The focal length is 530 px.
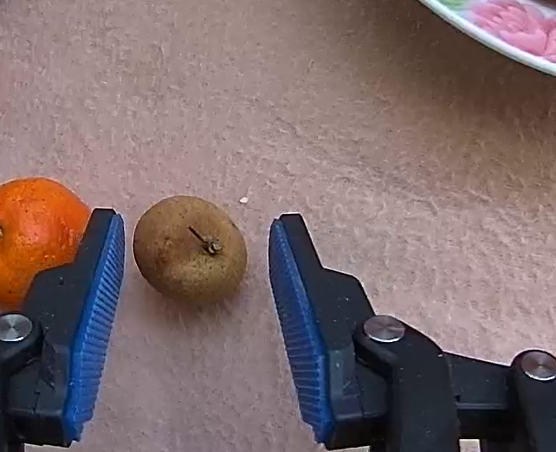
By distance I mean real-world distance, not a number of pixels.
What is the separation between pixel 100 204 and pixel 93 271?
0.208 ft

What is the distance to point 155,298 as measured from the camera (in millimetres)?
148

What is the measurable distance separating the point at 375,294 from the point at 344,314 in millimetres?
52

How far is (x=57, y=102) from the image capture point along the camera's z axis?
0.160m

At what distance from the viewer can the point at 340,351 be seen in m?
0.083

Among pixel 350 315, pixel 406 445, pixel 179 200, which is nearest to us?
pixel 406 445

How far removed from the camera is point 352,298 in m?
0.095

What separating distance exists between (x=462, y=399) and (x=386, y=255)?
2.57 inches

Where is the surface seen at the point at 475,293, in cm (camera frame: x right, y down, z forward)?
(5.3, 2.0, 13.6)

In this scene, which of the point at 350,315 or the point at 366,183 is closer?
the point at 350,315

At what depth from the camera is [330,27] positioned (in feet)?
0.489

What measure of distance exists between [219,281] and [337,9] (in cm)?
8.6

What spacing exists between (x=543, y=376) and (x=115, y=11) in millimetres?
160

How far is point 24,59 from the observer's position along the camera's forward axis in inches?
6.45

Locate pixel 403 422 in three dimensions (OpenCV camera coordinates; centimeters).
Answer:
(1.7, 2.7, 6.7)

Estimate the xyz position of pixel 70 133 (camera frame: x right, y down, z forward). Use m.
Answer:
(-0.066, -0.028, 0.159)

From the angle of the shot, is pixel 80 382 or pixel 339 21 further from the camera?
pixel 339 21

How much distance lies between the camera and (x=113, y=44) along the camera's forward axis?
0.159 m

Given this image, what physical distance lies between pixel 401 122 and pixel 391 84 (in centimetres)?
1.2

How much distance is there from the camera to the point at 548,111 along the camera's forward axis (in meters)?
0.137

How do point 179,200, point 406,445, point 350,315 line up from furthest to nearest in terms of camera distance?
point 179,200
point 350,315
point 406,445

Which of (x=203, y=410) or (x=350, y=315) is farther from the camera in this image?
(x=203, y=410)

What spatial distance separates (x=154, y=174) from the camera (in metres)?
0.153
